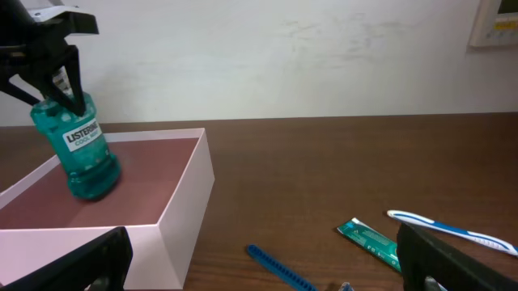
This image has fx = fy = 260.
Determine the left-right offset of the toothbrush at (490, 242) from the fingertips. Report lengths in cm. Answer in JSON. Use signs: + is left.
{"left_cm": -24.6}

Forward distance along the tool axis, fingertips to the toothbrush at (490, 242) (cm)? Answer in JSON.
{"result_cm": 13.8}

